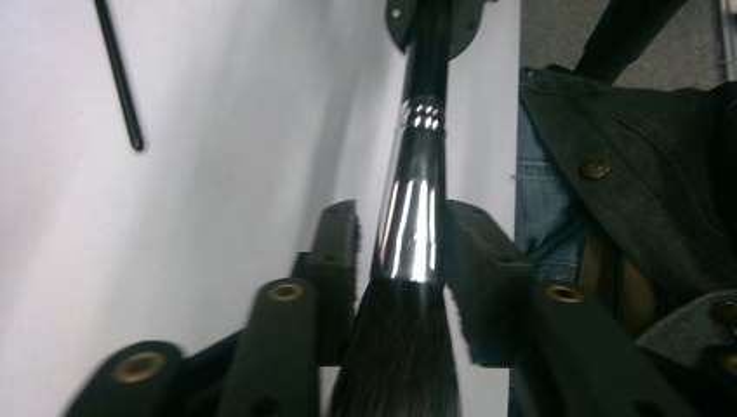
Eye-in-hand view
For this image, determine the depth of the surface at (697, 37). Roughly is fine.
786 mm
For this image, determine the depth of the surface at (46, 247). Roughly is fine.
172 mm
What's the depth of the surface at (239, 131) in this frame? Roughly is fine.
191 mm
